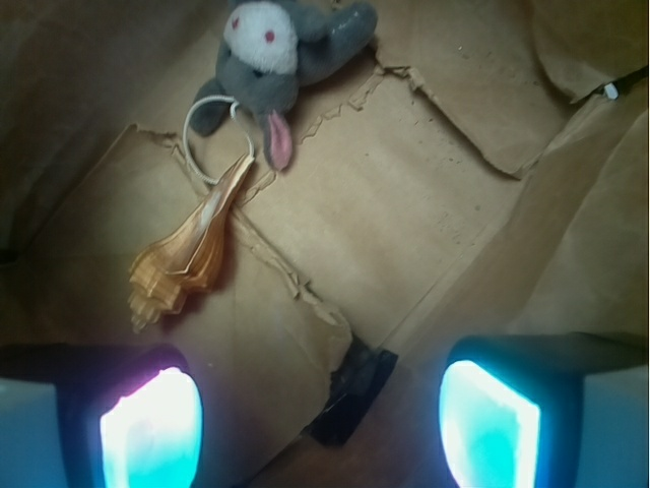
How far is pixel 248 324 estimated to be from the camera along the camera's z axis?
0.512 feet

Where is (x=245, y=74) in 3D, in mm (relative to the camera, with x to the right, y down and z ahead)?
(-26, -71, 135)

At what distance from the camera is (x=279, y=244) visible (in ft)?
0.526

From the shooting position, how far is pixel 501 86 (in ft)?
0.505

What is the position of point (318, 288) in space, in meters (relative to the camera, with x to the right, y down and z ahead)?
(0.005, 0.018, 0.156)

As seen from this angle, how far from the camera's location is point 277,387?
0.151m

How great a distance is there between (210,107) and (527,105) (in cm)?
15.1

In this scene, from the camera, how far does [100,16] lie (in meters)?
0.135

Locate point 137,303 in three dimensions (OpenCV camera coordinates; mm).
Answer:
(-72, 23, 139)

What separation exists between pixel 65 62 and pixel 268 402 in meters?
0.178

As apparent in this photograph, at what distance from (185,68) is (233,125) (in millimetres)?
38

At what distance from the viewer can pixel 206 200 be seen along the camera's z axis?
0.152 m

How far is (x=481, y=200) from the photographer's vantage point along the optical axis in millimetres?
151

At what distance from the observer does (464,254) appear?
149 mm

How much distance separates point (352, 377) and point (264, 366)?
4.0cm

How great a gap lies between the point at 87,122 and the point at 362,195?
14.0 cm

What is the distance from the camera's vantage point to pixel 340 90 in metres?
0.165

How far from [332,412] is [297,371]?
0.91 inches
